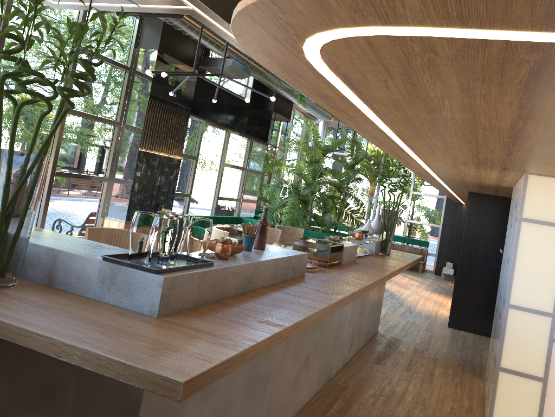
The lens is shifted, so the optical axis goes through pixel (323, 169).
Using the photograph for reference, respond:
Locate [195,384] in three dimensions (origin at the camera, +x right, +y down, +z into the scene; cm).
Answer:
(-35, 59, 134)

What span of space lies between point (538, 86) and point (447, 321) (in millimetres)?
6737

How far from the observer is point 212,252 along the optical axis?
245 centimetres

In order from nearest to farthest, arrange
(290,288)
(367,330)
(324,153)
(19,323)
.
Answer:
(19,323) → (290,288) → (367,330) → (324,153)

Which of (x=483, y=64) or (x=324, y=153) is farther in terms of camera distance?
(x=324, y=153)

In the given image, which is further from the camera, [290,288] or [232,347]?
[290,288]

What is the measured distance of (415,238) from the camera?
13615 mm

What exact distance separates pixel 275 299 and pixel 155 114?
5417 mm

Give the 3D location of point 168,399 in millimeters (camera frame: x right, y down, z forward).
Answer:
(-621, 921, 1930)

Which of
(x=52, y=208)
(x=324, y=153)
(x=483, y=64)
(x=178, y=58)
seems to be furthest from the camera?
(x=324, y=153)

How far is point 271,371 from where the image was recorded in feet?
9.60

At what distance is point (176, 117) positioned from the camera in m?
7.57

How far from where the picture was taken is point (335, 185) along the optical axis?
10483 mm

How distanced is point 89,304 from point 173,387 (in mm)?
704

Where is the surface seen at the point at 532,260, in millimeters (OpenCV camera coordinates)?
(1554, 674, 3574)

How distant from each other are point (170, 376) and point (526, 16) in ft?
4.07

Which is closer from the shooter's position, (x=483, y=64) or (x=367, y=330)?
(x=483, y=64)

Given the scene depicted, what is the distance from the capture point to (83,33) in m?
1.95

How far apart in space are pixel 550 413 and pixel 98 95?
632cm

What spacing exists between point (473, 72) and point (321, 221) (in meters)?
9.27

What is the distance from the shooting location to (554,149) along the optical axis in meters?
2.45

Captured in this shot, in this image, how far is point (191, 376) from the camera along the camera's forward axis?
52.0 inches

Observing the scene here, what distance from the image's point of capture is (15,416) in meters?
1.95
